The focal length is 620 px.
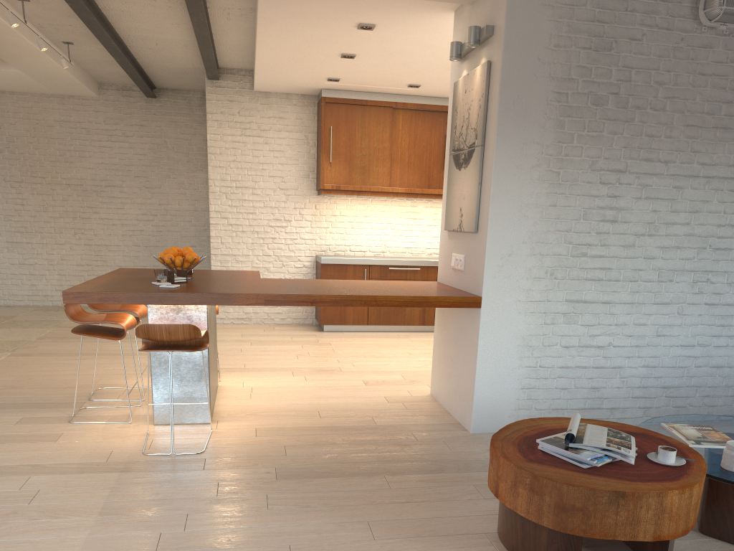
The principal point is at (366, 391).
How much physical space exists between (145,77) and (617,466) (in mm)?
7865

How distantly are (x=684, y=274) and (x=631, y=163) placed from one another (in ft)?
2.77

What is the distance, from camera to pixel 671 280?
4189mm

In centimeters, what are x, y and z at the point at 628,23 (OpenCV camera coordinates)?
(154, -218, 369)

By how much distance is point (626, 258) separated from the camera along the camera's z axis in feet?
13.4

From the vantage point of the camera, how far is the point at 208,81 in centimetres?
736

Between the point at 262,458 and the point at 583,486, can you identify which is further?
the point at 262,458

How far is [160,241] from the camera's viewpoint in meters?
9.18

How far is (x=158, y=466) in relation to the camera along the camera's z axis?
348cm

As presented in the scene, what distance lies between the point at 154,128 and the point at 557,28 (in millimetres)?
6758

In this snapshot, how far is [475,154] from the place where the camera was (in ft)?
13.1

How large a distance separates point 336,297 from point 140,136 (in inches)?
256

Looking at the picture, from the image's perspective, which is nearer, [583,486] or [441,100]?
[583,486]

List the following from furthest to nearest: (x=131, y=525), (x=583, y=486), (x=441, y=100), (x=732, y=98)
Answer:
(x=441, y=100)
(x=732, y=98)
(x=131, y=525)
(x=583, y=486)

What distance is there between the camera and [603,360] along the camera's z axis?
4.26m

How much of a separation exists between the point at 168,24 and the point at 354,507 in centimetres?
510

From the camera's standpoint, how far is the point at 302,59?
233 inches

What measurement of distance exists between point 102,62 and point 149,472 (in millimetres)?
6103

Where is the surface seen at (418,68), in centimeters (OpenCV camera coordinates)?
(51, -316, 610)

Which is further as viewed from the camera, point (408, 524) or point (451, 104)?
point (451, 104)

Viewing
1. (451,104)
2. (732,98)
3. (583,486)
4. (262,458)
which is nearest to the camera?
(583,486)

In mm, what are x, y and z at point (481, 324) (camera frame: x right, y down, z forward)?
(738, -435, 4031)

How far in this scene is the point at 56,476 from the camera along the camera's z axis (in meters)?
3.31
